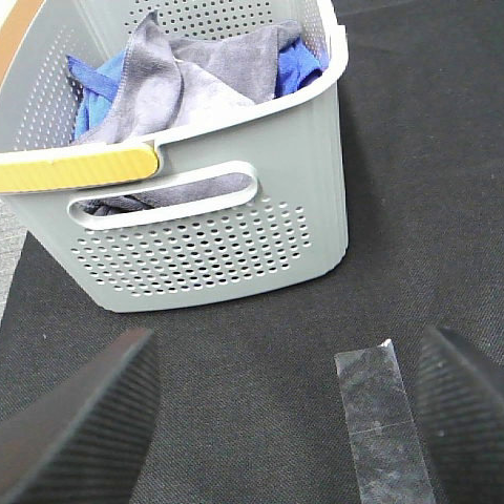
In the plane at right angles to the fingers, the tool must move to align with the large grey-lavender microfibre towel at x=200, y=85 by 3 in left and 1 in up.
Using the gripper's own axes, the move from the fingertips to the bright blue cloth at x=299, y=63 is 1 in right, 2 in up and 17 in forward.
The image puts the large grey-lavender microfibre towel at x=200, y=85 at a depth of 19 in.
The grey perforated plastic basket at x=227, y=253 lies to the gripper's left.
